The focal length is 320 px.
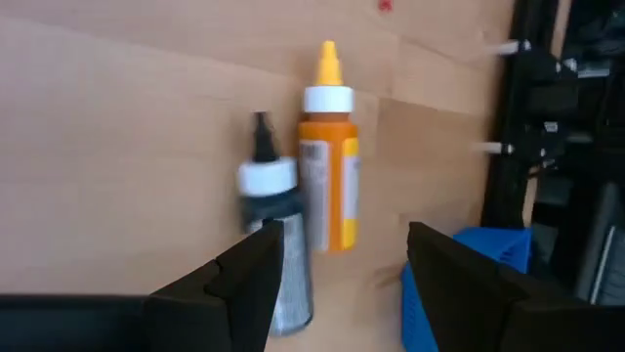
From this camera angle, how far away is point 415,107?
0.882ft

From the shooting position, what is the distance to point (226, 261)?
0.07 metres

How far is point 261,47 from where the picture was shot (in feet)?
0.57

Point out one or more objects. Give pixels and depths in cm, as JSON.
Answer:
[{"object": "white collar", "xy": [268, 178], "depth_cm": 16.0}]

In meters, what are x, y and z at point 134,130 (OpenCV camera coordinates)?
(-0.082, -0.022, 0.143)

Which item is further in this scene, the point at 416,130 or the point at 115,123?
the point at 416,130

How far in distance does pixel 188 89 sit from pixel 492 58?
32.6 cm

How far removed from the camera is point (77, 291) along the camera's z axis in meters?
0.14

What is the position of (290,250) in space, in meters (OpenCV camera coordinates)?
(-0.013, 0.039, 0.171)

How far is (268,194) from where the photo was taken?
16.0 cm

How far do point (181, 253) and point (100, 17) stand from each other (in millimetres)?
114

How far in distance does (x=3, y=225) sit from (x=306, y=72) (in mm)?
160

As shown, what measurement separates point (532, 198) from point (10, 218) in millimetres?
581

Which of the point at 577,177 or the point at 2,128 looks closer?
the point at 2,128

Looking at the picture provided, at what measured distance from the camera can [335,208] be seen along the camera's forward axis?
190mm

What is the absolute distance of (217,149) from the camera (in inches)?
6.63

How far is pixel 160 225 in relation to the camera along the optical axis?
0.16m
